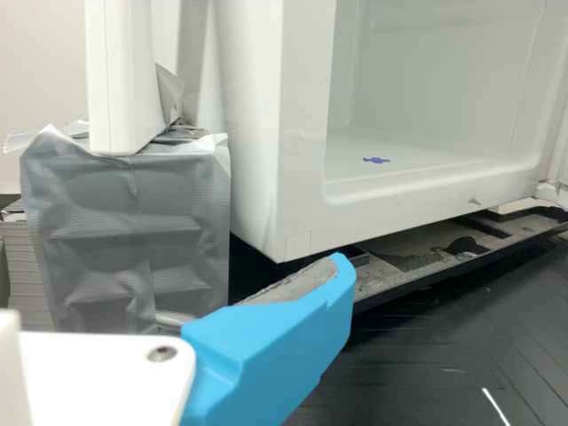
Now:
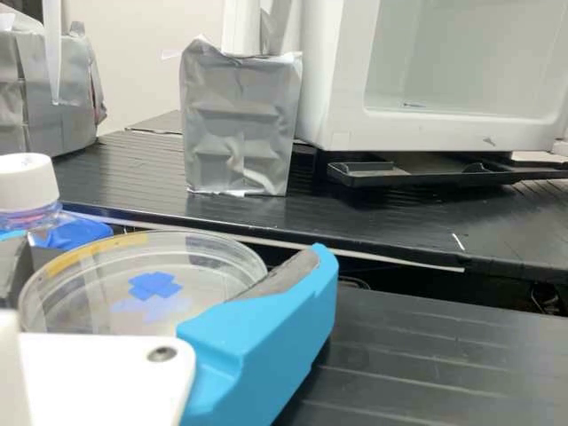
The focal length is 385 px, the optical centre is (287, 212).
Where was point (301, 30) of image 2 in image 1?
[222, 89]
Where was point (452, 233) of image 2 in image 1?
[481, 388]
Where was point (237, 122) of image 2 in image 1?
[135, 248]
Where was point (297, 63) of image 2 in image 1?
[221, 152]
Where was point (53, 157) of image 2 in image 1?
out of view
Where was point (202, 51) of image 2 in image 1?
[56, 153]
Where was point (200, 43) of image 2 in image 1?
[50, 141]
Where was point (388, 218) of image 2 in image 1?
[384, 365]
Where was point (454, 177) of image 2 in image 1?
[453, 272]
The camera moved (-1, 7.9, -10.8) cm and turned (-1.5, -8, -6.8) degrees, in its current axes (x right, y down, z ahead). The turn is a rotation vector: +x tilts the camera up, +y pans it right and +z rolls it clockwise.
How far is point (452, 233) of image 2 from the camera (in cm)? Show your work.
In image 1: (481, 388)
Lens distortion: small
Corrected for the turn = (481, 388) rotated by (1.5, 8, 6.8) degrees = (527, 416)
Shift in y = 416 − 233 = 183 px
Pixels from centre = 416 − 212 = 204 px
Depth = (focal length × move down − pixels from centre × move ahead) ÷ shift = (385 × 7.9 − 204 × (-10.8)) ÷ 183 = (3041.5 − (-2203.2)) ÷ 183 = 5244.7 ÷ 183 = 28.7 cm
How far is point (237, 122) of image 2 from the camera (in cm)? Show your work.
In image 1: (135, 248)
Lens distortion: small
Corrected for the turn = (135, 248) rotated by (1.5, 8, 6.8) degrees = (192, 222)
Shift in y = 222 − 122 = 100 px
Pixels from centre = 222 − 212 = 10 px
Depth = (focal length × move down − pixels from centre × move ahead) ÷ shift = (385 × 7.9 − 10 × (-10.8)) ÷ 100 = (3041.5 − (-108)) ÷ 100 = 3149.5 ÷ 100 = 31.5 cm
